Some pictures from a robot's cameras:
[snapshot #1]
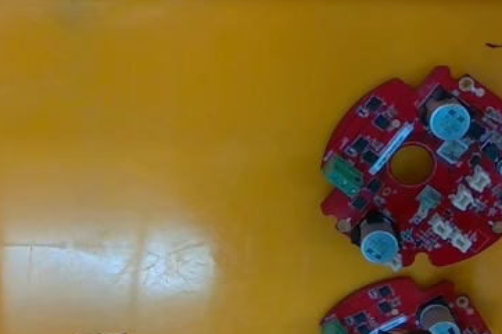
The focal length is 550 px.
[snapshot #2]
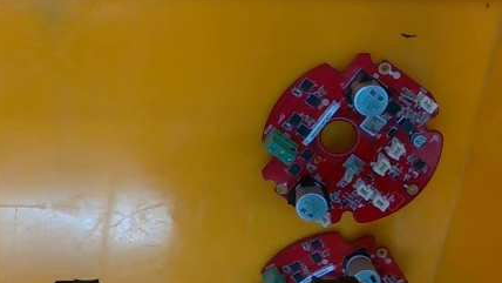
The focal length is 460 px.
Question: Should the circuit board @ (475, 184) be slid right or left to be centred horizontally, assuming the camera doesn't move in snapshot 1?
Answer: left

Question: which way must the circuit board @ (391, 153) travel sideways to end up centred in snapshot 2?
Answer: left

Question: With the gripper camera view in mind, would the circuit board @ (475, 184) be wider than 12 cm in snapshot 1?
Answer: Nope.

